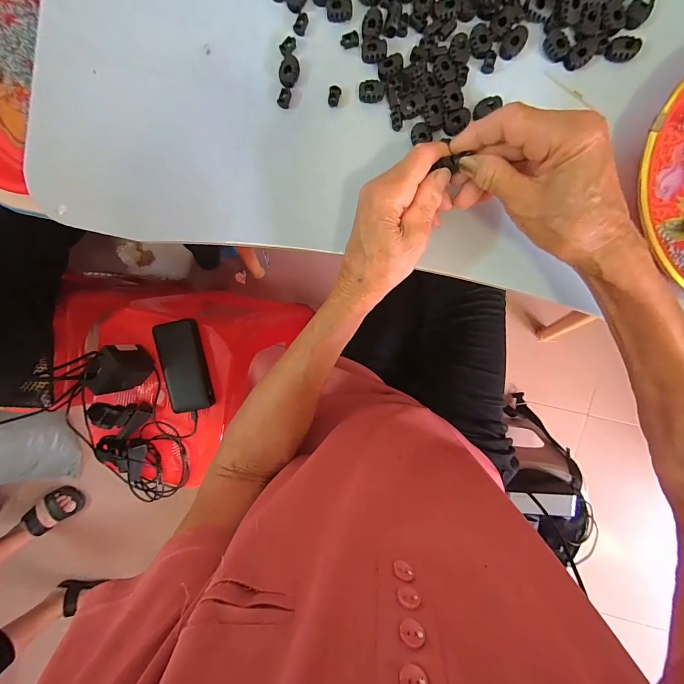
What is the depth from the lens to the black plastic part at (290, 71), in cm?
28.2
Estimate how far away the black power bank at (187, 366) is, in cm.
56.6
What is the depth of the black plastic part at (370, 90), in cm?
28.0
